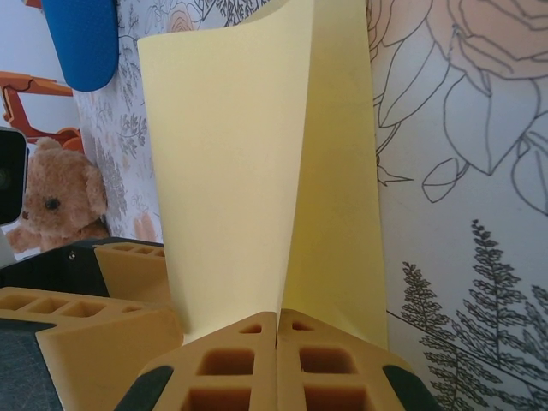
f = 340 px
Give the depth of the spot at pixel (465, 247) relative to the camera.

Approx. 6.6 cm.

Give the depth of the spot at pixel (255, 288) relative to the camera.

Approx. 11.2 cm.

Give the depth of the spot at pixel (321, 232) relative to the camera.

Approx. 9.9 cm.

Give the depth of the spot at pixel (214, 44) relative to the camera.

Approx. 10.3 cm.

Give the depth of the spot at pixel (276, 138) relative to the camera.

Approx. 9.9 cm.

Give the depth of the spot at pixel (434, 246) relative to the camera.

Approx. 7.2 cm.

